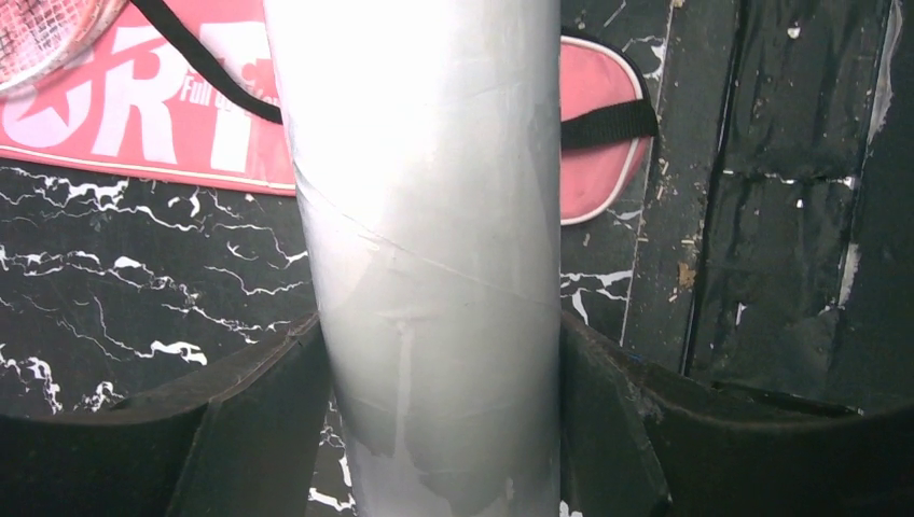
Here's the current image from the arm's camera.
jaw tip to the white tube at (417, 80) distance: 0.086 metres
